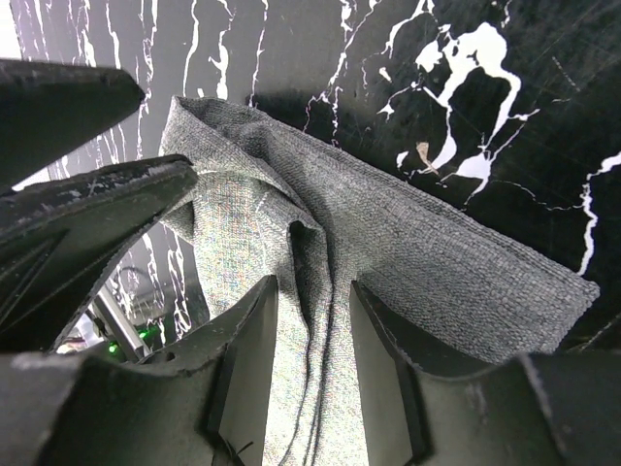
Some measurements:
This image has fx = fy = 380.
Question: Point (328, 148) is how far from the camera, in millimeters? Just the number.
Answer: 140

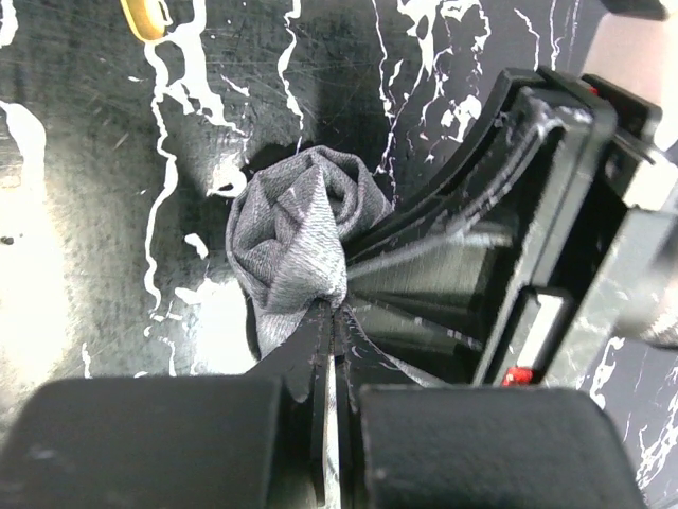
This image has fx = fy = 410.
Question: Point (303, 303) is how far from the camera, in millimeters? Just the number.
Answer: 142

